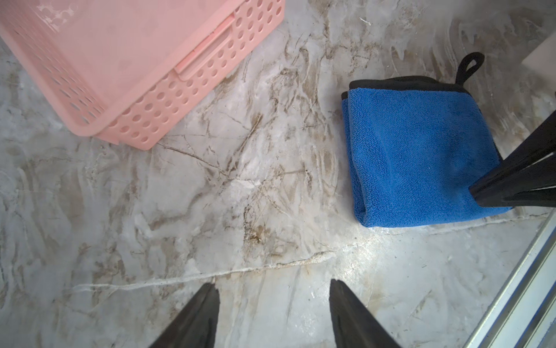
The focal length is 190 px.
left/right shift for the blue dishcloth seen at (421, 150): right 6.5 inches
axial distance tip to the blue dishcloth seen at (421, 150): 5.8 inches
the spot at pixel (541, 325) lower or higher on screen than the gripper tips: lower
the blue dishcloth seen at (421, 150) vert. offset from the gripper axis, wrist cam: up 0.6 inches
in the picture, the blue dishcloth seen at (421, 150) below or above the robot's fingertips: above
